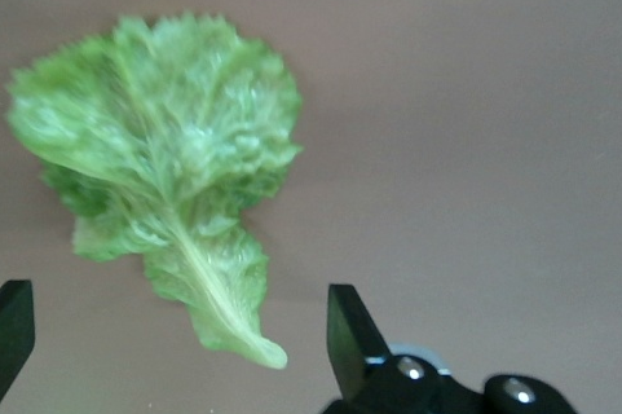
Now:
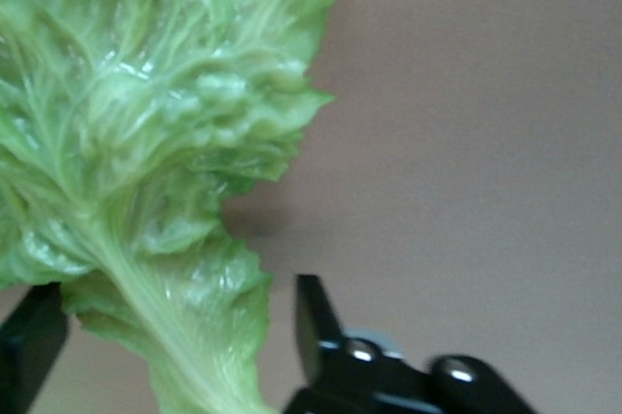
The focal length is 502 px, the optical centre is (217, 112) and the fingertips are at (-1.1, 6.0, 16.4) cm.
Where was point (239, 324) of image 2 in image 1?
[249, 285]
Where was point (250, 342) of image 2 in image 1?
[256, 298]
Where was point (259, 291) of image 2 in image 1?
[261, 266]
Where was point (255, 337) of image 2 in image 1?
[259, 295]
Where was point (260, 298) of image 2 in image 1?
[262, 270]
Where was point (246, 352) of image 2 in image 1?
[253, 304]
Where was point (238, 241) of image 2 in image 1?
[248, 235]
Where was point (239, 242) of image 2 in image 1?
[249, 236]
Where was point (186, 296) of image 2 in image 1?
[219, 265]
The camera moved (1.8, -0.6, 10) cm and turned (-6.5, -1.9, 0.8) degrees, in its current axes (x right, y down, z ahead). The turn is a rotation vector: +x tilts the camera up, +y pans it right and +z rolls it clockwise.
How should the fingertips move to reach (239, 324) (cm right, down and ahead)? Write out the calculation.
In image 1: (249, 285)
Lens distortion: small
Corrected for the turn = (249, 285) rotated by (6.5, 1.9, -0.8) degrees = (266, 223)
Shift in y = 223 − 324 = -101 px
Pixels from centre = 223 − 112 = 111 px
Depth = (focal length × move down − pixels from centre × move ahead) ÷ shift = (502 × (-0.6) − 111 × 10) ÷ (-101) = (-301.2 − 1110) ÷ (-101) = -1411.2 ÷ (-101) = 14.0 cm
Right of the camera = (x − centre x) × depth ÷ focal length = (239 − 217) × 14.0 ÷ 502 = 0.6 cm
Down from the camera = (y − centre y) × depth ÷ focal length = (324 − 112) × 14.0 ÷ 502 = 5.9 cm
Offset = (right, down, depth) − fingertips = (0.6, 5.9, 14.0) − (-1.1, 6.0, 16.4) = (1.7, -0.1, -2.4) cm
Between the fingers? yes
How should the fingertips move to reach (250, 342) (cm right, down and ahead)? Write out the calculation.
In image 1: (256, 298)
Lens distortion: small
Corrected for the turn = (256, 298) rotated by (6.5, 1.9, -0.8) degrees = (273, 235)
Shift in y = 235 − 342 = -107 px
Pixels from centre = 235 − 112 = 123 px
Depth = (focal length × move down − pixels from centre × move ahead) ÷ shift = (502 × (-0.6) − 123 × 10) ÷ (-107) = (-301.2 − 1230) ÷ (-107) = -1531.2 ÷ (-107) = 14.3 cm
Right of the camera = (x − centre x) × depth ÷ focal length = (250 − 217) × 14.3 ÷ 502 = 0.9 cm
Down from the camera = (y − centre y) × depth ÷ focal length = (342 − 112) × 14.3 ÷ 502 = 6.6 cm
Offset = (right, down, depth) − fingertips = (0.9, 6.6, 14.3) − (-1.1, 6.0, 16.4) = (2.0, 0.6, -2.1) cm
Between the fingers? yes
